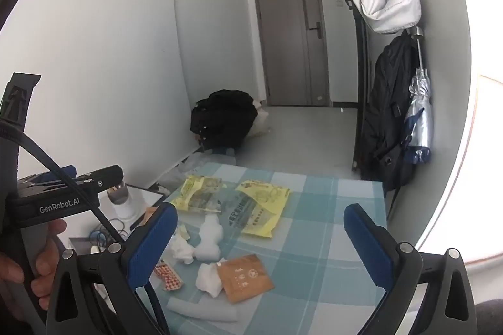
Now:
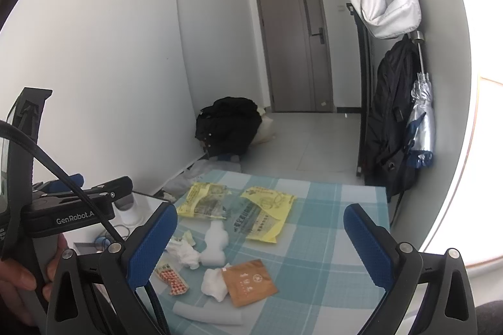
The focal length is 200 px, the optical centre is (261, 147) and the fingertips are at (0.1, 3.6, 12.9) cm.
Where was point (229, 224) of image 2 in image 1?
[223, 218]
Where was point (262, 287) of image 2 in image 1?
[258, 282]
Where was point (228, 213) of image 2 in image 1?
[223, 207]
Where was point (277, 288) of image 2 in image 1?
[273, 283]
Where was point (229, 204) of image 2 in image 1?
[223, 198]
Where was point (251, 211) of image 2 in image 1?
[246, 205]
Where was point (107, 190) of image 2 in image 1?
[93, 178]
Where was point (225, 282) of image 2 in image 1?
[219, 277]
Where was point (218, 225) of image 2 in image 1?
[213, 219]
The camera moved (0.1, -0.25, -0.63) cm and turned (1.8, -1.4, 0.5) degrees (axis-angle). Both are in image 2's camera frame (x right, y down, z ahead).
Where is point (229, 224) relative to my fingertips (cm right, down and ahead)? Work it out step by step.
In image 1: (223, 218)
Lens distortion: small
Without the rotation = (223, 218) rotated by (-1.8, 1.4, -0.5) degrees = (228, 225)
Disparity in x = 228 − 229 = -1 px, too small to triangulate
Depth ≈ 32.3 cm
Right of the camera ≈ -5.6 cm
Down from the camera ≈ 13.4 cm
From the fingertips = (right, down, depth) − fingertips = (-5.6, 13.4, 32.3) − (0.1, 3.6, 12.9) = (-5.7, 9.8, 19.4) cm
Would the fingertips close on that exact spot? no
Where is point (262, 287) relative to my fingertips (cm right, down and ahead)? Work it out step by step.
In image 1: (258, 282)
Lens distortion: too large to triangulate
Depth ≈ 22.1 cm
Right of the camera ≈ 0.2 cm
Down from the camera ≈ 18.9 cm
From the fingertips = (right, down, depth) − fingertips = (0.2, 18.9, 22.1) − (0.1, 3.6, 12.9) = (0.1, 15.3, 9.2) cm
Would the fingertips close on that exact spot? no
